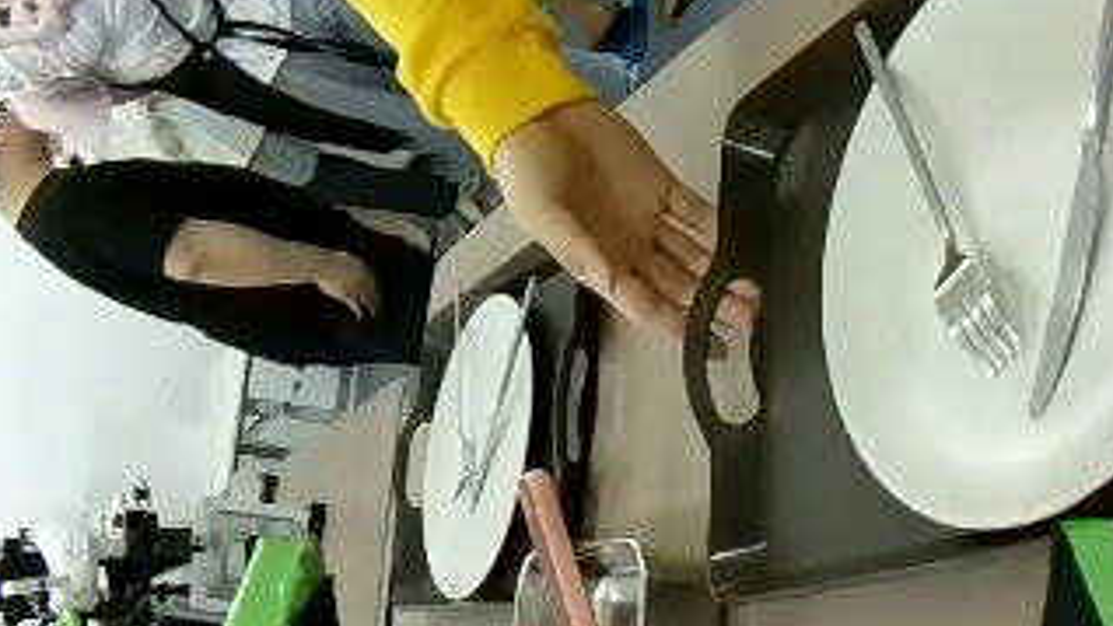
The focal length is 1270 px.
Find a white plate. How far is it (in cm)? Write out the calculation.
Position in the image: (467, 533)
Edges: (452, 595), (502, 295)
Size in the image = sqrt((502 - 452)^2 + (595 - 295)^2) = 304 px
Physical size ≈ 25.5 cm
Depth = focal length * physical size / size in the image = 1270 * 25.5 / 304 = 106.5 cm
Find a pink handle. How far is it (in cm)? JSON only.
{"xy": [544, 515], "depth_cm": 71.2}
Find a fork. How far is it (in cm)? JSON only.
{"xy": [971, 313], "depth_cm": 51.7}
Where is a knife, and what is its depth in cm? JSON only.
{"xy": [1086, 194], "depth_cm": 47.6}
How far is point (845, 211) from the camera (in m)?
0.615
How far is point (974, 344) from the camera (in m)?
0.518
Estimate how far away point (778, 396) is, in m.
0.672
